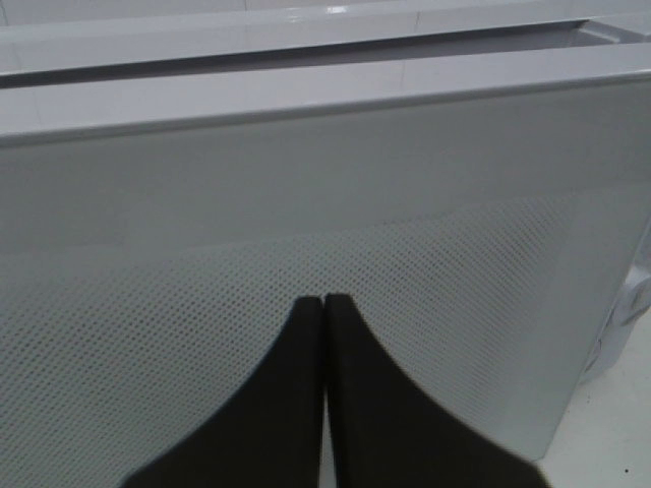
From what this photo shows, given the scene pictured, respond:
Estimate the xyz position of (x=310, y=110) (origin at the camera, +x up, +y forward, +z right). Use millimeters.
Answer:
(30, 136, -3)

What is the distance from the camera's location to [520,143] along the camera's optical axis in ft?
0.530

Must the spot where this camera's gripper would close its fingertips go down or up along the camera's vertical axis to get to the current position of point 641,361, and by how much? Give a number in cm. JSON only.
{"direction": "down", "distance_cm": 7.4}

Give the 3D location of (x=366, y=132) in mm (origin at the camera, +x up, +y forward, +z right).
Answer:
(26, 144, 12)

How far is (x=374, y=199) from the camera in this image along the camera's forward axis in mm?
157

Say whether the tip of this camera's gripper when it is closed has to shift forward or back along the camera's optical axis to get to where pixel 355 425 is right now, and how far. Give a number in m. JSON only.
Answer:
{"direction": "back", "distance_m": 0.052}

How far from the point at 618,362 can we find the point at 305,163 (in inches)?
13.90

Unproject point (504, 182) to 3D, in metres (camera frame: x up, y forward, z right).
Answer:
(0.013, 0.168, 0.060)

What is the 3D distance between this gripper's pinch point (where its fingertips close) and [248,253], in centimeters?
4.6

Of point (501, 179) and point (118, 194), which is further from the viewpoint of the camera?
point (501, 179)

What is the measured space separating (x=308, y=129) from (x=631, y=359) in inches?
14.43

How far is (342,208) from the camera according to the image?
15.5cm

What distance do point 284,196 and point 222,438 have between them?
0.291ft

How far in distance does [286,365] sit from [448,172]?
95 millimetres

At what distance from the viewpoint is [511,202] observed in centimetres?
17.4

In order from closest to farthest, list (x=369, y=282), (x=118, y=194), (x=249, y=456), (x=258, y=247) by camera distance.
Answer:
(x=249, y=456)
(x=118, y=194)
(x=258, y=247)
(x=369, y=282)

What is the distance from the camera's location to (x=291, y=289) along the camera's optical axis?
0.166 meters

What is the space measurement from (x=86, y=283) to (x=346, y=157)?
0.271 feet

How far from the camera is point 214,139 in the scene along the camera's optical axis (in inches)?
5.24

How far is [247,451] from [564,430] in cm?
33.8

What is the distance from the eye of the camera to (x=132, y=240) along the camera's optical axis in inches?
5.57

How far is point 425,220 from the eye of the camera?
0.167 m

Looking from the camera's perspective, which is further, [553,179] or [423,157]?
[553,179]

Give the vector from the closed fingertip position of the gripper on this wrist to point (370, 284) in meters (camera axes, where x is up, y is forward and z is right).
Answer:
(0.010, 0.054, 0.016)

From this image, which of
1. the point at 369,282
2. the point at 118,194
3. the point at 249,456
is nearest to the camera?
the point at 249,456

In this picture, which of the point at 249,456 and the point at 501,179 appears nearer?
the point at 249,456

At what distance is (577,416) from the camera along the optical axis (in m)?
0.344
